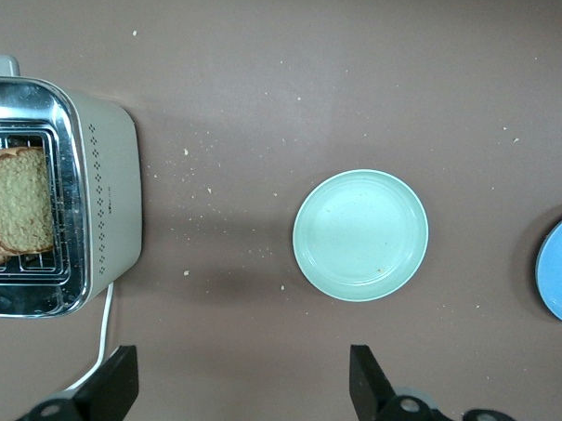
Suppose the image is cut in two down the middle and only the right piece is saved. Is the toaster in the saved piece? Return JSON.
=> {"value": "no"}
Would turning the camera right reduce the error in centring the toaster? Return JSON.
=> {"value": "no"}
